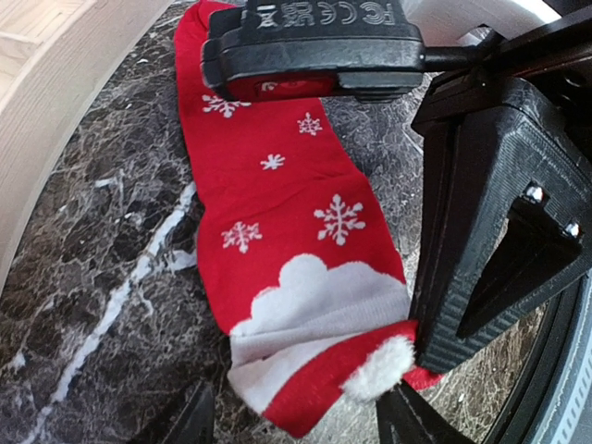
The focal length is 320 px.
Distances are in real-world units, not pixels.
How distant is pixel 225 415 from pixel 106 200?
11.0cm

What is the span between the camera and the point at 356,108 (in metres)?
0.19

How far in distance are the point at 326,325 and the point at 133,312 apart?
8.0 cm

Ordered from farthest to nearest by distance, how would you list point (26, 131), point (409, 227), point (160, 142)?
point (409, 227) > point (160, 142) > point (26, 131)

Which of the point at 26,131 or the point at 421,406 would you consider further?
the point at 26,131

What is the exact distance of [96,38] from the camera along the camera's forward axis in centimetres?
11.8

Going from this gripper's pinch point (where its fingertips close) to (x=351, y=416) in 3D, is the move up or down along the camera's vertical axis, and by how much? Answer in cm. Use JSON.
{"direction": "down", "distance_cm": 4.0}

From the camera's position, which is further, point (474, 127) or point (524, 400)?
point (524, 400)

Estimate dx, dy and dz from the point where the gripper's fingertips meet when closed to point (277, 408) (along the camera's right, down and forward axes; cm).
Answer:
(-0.5, 0.4, -0.6)

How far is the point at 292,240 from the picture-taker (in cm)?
13.1

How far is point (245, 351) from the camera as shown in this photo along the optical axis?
111 mm

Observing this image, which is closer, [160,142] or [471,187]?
[471,187]

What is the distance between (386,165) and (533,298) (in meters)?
0.12

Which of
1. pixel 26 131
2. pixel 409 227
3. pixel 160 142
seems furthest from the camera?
pixel 409 227

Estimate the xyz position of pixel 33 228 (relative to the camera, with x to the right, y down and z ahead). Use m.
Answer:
(-0.120, 0.002, 0.117)

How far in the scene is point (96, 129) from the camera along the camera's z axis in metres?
0.14

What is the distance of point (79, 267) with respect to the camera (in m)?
0.12

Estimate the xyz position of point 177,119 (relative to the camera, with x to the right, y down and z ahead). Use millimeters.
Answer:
(-58, -54, 153)

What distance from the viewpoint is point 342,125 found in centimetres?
18.0

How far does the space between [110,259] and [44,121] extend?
0.07m

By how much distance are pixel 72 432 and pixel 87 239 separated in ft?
0.29

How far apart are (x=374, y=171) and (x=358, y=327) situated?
0.318ft

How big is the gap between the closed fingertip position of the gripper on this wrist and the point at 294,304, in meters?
0.04

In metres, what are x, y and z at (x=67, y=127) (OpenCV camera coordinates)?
(-0.110, -0.048, 0.128)

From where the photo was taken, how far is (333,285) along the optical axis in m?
0.12

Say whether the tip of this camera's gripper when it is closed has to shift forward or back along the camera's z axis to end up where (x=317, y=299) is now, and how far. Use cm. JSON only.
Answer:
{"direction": "forward", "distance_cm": 3.1}

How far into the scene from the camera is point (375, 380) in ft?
0.26
